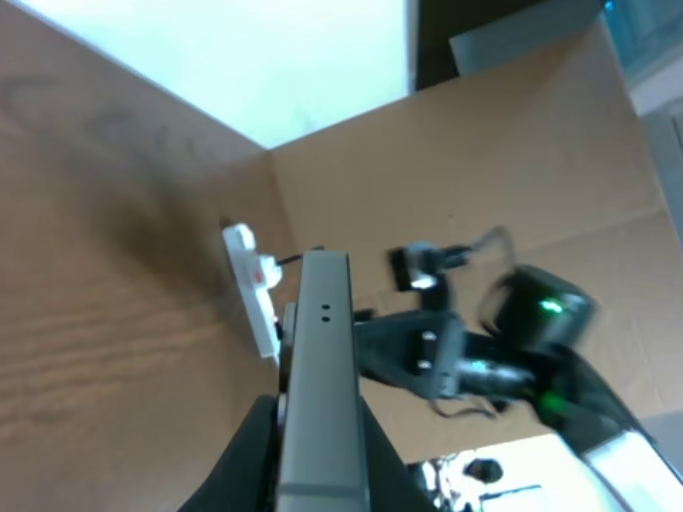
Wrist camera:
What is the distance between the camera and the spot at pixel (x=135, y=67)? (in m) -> 0.576
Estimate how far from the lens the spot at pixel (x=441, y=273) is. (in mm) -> 407
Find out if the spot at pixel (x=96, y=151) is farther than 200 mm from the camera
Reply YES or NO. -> YES
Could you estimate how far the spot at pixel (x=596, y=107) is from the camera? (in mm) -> 972
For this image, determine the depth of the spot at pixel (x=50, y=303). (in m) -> 0.335
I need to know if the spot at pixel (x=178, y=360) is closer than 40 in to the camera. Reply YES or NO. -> YES
